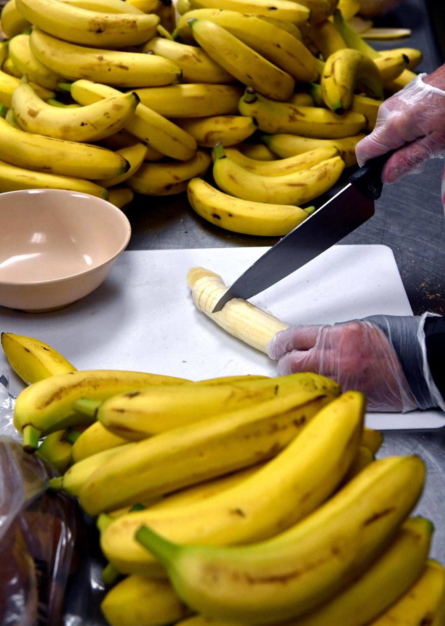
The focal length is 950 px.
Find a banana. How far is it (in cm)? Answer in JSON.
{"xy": [253, 493], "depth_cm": 57.2}
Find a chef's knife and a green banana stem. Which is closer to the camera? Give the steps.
Chef's knife: pixel (313, 233), depth ≈ 94.0 cm
Green banana stem: pixel (157, 544), depth ≈ 54.6 cm
Compare the depths: 54.6 < 94.0
Closer: green banana stem
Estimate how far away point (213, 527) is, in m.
0.565
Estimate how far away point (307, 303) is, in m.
0.948
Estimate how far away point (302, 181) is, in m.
1.061
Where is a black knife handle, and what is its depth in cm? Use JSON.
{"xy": [371, 176], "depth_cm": 93.5}
